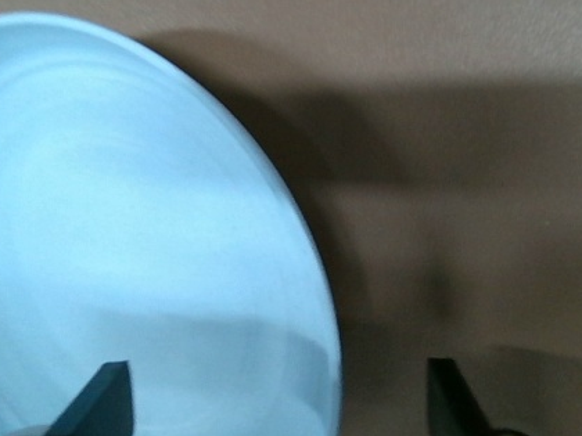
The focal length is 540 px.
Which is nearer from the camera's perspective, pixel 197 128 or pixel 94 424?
pixel 94 424

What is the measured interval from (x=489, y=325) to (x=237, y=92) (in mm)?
106

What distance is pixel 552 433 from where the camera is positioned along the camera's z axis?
15.7 cm

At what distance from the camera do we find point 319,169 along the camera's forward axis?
16.8cm

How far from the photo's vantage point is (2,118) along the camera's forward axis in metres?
0.203

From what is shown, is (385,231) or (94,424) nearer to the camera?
(94,424)

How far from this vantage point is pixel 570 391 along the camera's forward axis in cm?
15.2

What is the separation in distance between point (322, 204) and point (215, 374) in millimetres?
74

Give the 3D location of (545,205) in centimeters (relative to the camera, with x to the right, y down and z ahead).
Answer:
(6.9, -0.3, 14.3)

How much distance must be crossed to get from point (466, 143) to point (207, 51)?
88mm

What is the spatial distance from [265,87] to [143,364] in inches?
4.52

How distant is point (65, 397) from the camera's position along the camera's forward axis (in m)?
0.230

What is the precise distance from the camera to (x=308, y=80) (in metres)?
0.162

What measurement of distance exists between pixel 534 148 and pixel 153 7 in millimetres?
130

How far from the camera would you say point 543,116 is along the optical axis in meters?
0.137

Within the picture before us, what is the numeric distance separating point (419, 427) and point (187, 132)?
0.396 feet

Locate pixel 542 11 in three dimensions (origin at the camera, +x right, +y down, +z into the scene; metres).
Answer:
(0.065, -0.053, 0.131)

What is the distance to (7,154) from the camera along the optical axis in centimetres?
21.0

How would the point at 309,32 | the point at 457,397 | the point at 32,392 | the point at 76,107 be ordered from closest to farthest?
the point at 457,397, the point at 309,32, the point at 76,107, the point at 32,392

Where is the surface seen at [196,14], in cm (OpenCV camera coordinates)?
(-3.1, -6.7, 17.3)

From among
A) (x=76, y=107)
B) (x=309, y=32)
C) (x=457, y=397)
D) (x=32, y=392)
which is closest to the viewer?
(x=457, y=397)

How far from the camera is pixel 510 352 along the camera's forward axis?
15.6cm

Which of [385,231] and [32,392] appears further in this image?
[32,392]
